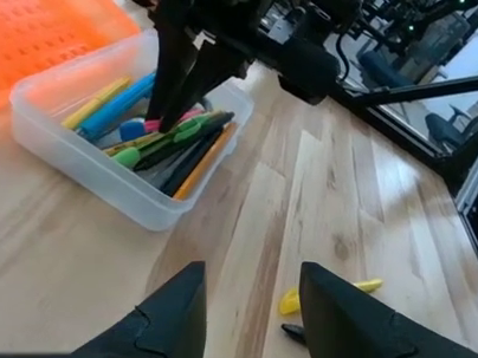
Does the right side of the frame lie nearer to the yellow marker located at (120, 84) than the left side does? no
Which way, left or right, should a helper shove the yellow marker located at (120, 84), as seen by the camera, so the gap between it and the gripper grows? left
